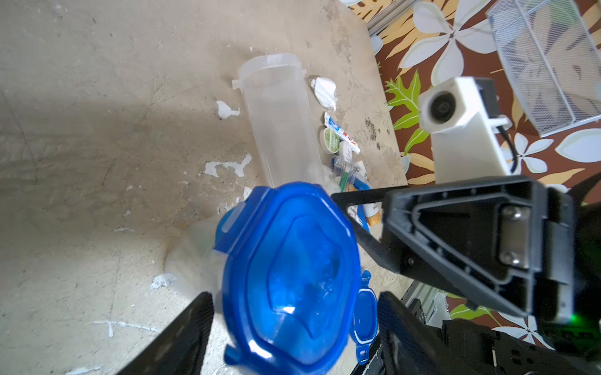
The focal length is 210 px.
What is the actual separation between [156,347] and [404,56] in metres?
0.828

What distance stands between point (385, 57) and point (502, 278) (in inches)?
30.34

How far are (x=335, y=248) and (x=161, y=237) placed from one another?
6.32 inches

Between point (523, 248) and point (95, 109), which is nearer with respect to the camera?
point (523, 248)

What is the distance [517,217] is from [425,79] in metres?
0.666

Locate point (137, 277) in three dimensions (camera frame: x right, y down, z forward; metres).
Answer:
(-0.131, 0.070, 0.171)

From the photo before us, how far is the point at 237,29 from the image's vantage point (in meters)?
0.294

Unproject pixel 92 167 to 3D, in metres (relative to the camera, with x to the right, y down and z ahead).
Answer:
(-0.162, -0.014, 0.165)

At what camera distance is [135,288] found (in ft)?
0.554

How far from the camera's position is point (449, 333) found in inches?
14.67

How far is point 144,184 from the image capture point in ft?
0.610

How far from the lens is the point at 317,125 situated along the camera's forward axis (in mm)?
382

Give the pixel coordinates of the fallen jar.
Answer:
(279, 119)

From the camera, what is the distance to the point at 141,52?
204 millimetres

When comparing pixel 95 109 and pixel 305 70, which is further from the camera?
pixel 305 70

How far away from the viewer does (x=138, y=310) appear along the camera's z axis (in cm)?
16.7

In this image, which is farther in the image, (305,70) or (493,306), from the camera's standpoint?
(305,70)

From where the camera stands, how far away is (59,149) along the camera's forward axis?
0.507 ft
